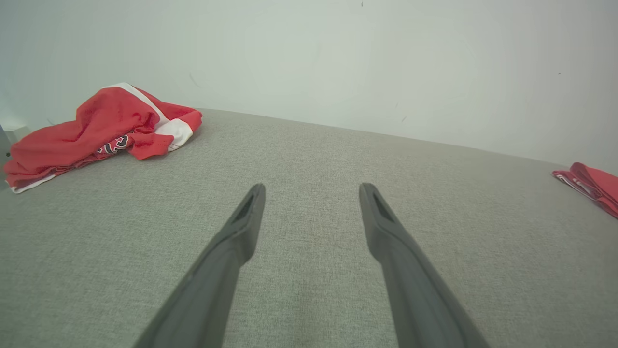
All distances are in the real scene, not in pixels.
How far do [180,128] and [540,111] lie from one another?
924 mm

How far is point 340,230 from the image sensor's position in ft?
0.795

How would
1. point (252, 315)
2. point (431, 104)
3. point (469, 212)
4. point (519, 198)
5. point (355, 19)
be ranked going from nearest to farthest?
point (252, 315), point (469, 212), point (519, 198), point (355, 19), point (431, 104)

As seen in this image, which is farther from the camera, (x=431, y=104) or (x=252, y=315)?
(x=431, y=104)

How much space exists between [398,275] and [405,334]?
15mm

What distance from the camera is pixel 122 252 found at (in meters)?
0.193

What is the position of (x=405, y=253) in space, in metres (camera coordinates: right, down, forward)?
(0.029, 0.021, 0.071)

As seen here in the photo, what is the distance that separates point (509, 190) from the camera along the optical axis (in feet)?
1.164

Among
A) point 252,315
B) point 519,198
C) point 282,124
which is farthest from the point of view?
point 282,124

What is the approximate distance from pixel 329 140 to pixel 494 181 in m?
0.280

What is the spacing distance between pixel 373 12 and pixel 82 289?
69.3cm

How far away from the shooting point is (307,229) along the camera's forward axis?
0.781ft

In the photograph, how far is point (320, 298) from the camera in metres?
0.190

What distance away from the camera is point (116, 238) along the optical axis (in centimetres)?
20.1

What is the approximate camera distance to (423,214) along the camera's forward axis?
0.278 m

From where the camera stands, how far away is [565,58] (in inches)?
22.50

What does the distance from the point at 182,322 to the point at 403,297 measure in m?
0.057

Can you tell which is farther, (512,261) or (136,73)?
(136,73)

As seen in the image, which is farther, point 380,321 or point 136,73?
point 136,73

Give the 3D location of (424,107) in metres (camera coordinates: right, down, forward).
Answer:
(0.321, -0.217, 0.653)

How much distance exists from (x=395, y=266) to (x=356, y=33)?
2.091 feet

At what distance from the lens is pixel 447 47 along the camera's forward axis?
574mm

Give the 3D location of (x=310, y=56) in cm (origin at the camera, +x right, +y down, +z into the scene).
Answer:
(0.1, -32.6, 59.3)
